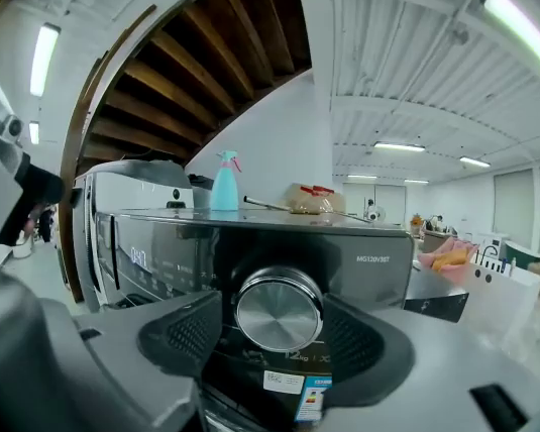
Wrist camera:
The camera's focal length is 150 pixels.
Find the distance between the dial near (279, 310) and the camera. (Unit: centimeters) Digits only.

8.2

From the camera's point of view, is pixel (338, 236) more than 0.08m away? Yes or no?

Yes

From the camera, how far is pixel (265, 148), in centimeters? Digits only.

164.6

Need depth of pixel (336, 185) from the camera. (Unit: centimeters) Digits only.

623.0

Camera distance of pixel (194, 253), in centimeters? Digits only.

11.0

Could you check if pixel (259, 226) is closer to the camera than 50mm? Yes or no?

No

